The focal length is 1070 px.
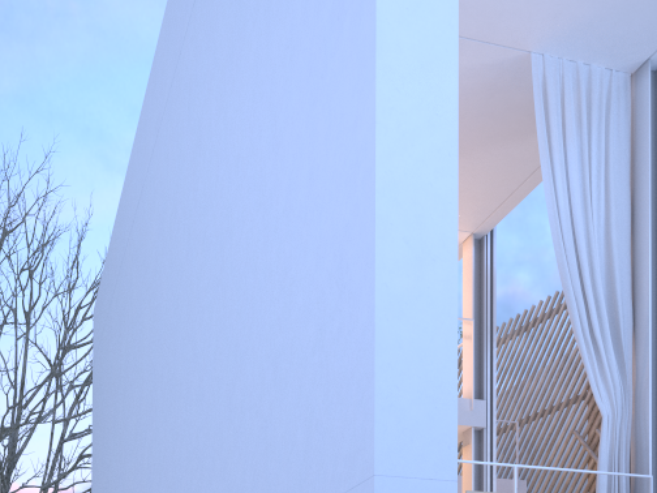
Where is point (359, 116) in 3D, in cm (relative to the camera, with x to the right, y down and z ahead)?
(7, -26, 268)

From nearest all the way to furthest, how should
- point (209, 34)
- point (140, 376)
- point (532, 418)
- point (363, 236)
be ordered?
point (363, 236), point (209, 34), point (140, 376), point (532, 418)

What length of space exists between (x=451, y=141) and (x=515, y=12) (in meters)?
2.63

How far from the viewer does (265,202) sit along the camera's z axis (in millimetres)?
3555

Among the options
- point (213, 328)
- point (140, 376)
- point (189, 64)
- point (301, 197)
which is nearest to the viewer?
point (301, 197)

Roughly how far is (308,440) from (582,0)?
283 centimetres

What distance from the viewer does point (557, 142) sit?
5.20 meters

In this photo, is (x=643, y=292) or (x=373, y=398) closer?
(x=373, y=398)

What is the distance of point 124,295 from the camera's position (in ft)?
24.7

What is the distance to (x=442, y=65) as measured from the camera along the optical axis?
2.65 meters

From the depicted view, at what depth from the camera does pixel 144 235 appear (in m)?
6.62

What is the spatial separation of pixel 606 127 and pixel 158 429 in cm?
253

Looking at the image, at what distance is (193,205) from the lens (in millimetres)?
4922

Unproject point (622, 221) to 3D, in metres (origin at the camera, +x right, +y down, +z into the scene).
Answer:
(1.31, -0.10, 5.16)

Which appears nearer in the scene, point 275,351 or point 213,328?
point 275,351

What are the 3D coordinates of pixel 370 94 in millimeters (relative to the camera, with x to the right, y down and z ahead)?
(93, -301, 2616)

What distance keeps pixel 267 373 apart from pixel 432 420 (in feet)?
3.42

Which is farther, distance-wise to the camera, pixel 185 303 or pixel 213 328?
pixel 185 303

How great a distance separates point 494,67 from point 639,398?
162 cm

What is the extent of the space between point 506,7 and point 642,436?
183cm

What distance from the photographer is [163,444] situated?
533cm

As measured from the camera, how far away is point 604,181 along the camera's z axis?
17.2 ft

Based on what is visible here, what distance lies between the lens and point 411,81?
8.59 feet
